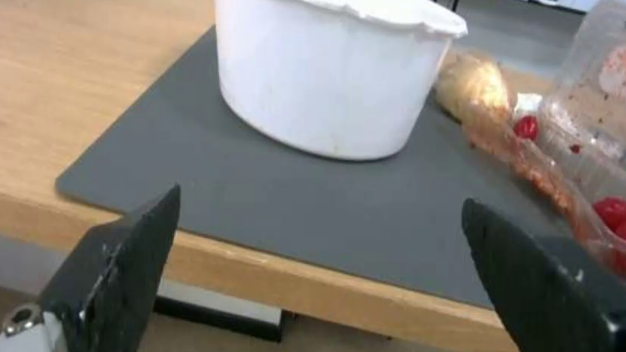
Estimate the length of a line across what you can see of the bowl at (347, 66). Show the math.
Actual size ≈ 18.3 cm
Edge pixels: (215, 29), (429, 90)
Size in the image = √((429 − 215)² + (90 − 29)²) = 223 px
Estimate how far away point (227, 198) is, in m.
0.243
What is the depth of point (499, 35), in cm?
282.2
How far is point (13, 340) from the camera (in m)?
0.070
